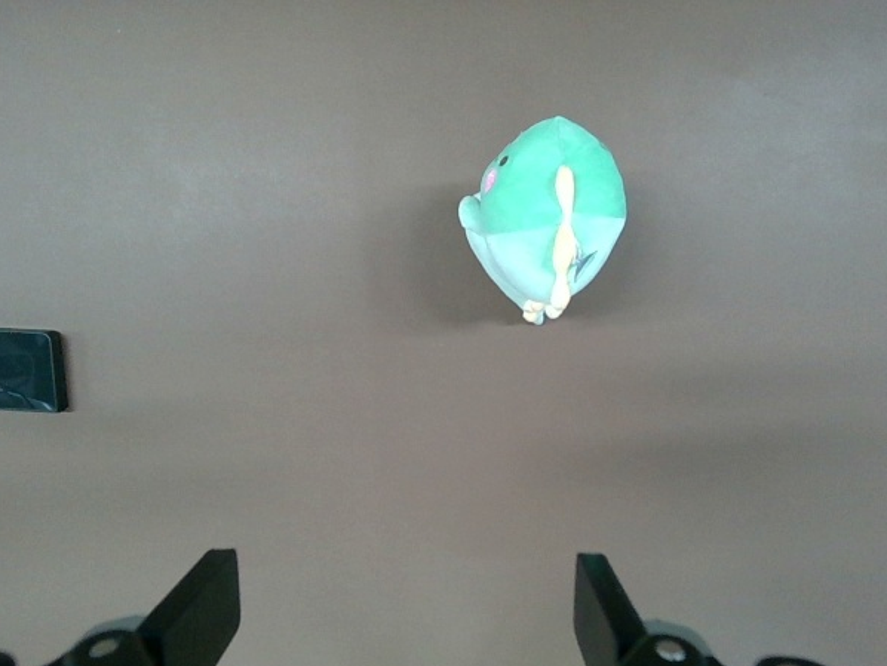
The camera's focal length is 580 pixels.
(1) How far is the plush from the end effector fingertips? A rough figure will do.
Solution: about 11 inches
